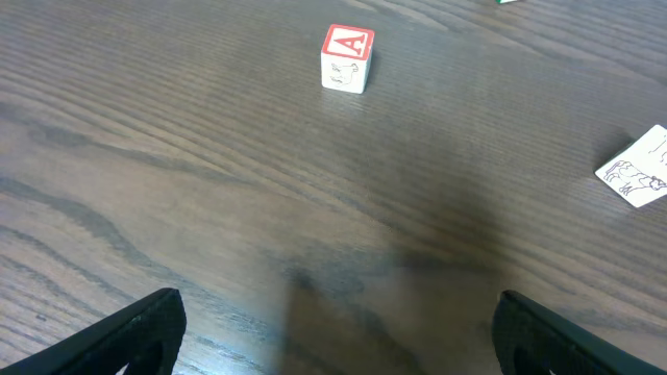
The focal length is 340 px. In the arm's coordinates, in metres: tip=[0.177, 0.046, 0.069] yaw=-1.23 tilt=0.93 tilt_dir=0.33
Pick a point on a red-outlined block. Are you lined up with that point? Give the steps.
Red-outlined block: at (348, 42)
Going straight down, the gripper lands at: (329, 332)
Gap right in the image: about 0.009 m
Gap up in the image: about 0.173 m
Image right, in the arm's axes = (cos(yaw), sin(yaw)) = (cos(-1.23), sin(-1.23)) = (0.334, -0.942)
Image up, in the arm's axes = (-sin(yaw), cos(yaw)) = (0.942, 0.334)
Move = gap right * image right + gap up * image up = 0.009 * (0.334, -0.942) + 0.173 * (0.942, 0.334) = (0.166, 0.049) m
Goal = tip + move = (0.177, 0.046) + (0.166, 0.049) = (0.343, 0.095) m
Length of the move = sqrt(0.166^2 + 0.049^2) = 0.173 m
Lined up (within 0.02 m)? 0.173 >= 0.02, so no
